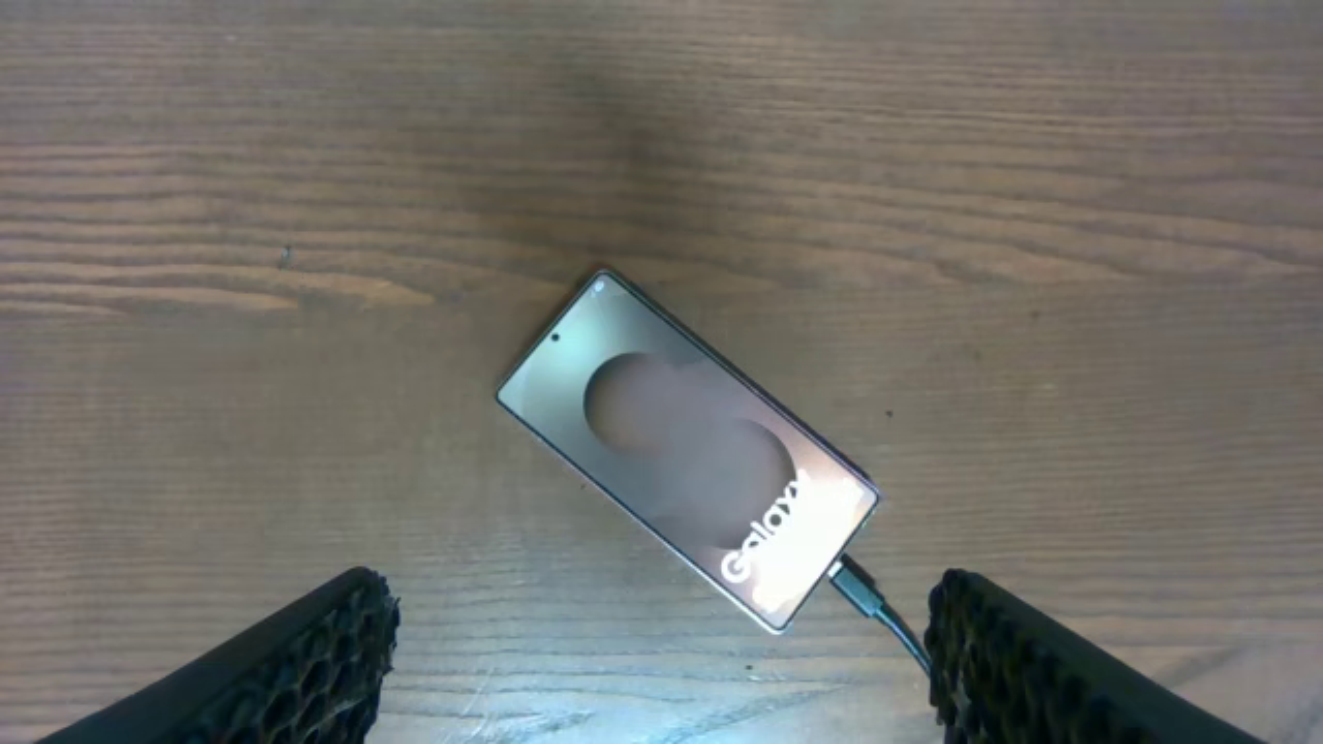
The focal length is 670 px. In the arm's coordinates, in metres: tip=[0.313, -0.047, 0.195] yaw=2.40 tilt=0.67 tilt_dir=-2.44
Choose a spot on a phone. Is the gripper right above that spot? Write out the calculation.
Phone: pixel (645, 410)
Spot straight below the gripper: (618, 545)
Offset right in the picture ~ 0.010 m
Offset up in the picture ~ 0.058 m
Picture right, in the arm's axes = (cos(yaw), sin(yaw)) = (cos(2.40), sin(2.40)) = (-0.737, 0.675)
Picture up, in the arm's axes = (-sin(yaw), cos(yaw)) = (-0.675, -0.737)
Move = offset right * picture right + offset up * picture up = 0.010 * (-0.737, 0.675) + 0.058 * (-0.675, -0.737) = (-0.047, -0.036) m
Goal = tip + move = (0.313, -0.047) + (-0.047, -0.036) = (0.266, -0.083) m
Length of the move = sqrt((-0.047)**2 + (-0.036)**2) = 0.059 m
Lined up (within 0.02 m)? 0.059 >= 0.02, so no
